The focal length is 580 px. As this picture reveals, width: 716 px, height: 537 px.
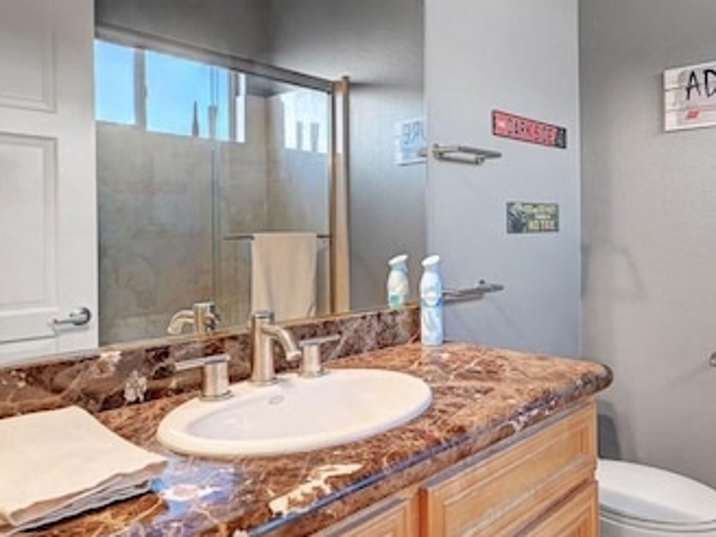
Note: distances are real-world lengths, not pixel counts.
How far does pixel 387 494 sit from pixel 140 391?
561 mm

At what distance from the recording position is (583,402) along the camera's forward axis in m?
1.21

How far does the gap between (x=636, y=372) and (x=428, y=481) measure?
149cm

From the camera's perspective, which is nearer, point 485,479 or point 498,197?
point 485,479

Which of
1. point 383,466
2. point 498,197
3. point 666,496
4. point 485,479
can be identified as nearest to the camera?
point 383,466

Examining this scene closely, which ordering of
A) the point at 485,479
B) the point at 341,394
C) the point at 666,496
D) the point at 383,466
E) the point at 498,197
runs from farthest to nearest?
the point at 498,197 → the point at 666,496 → the point at 341,394 → the point at 485,479 → the point at 383,466

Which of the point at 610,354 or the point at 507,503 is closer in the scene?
the point at 507,503

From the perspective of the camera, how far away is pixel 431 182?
66.0 inches

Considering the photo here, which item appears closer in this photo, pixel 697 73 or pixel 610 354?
pixel 697 73

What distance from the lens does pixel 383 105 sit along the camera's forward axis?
5.19 ft

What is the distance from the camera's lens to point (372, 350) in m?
1.54

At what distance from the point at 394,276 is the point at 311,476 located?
86 centimetres

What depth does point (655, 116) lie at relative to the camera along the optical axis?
6.36ft

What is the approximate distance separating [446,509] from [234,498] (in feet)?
1.19

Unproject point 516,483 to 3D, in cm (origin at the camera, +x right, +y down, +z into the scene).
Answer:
(30, 39, 105)

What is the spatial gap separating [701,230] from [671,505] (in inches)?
36.0

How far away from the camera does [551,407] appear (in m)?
1.08

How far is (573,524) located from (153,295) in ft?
3.18

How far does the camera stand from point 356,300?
1.57m

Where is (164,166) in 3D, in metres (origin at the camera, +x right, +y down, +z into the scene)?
(-0.37, -0.20, 1.21)

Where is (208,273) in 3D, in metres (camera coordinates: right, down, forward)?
(-0.30, 0.01, 1.28)

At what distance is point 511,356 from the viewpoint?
4.57 feet

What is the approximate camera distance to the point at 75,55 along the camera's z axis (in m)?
1.12
